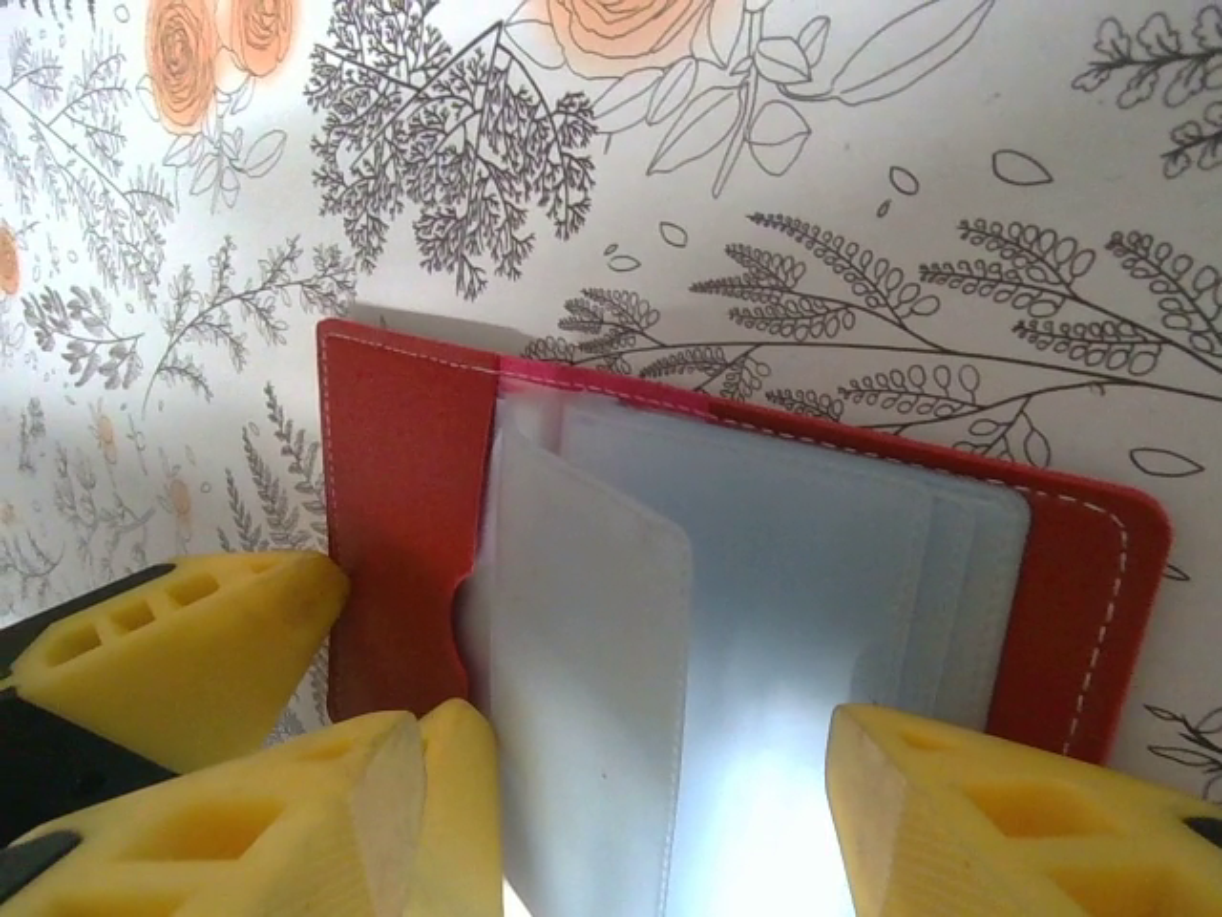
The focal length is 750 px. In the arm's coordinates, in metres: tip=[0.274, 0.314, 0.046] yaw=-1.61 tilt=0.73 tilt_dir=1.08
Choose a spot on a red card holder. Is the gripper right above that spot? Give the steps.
Red card holder: pixel (409, 402)
Going straight down, the gripper lands at: (715, 682)
Error right in the picture ≈ -0.075 m
Error up in the picture ≈ 0.039 m
Picture right, in the arm's axes = (cos(yaw), sin(yaw)) = (cos(-1.61), sin(-1.61)) = (-0.039, -0.999)
Picture up, in the arm's axes = (-sin(yaw), cos(yaw)) = (0.999, -0.039)
Move = error right * picture right + error up * picture up = -0.075 * (-0.039, -0.999) + 0.039 * (0.999, -0.039) = (0.042, 0.073) m
New position = tip + move = (0.274, 0.314) + (0.042, 0.073) = (0.316, 0.387) m
Distance to move = sqrt(0.042^2 + 0.073^2) = 0.084 m
Lined up (within 0.02 m)? 0.084 >= 0.02, so no
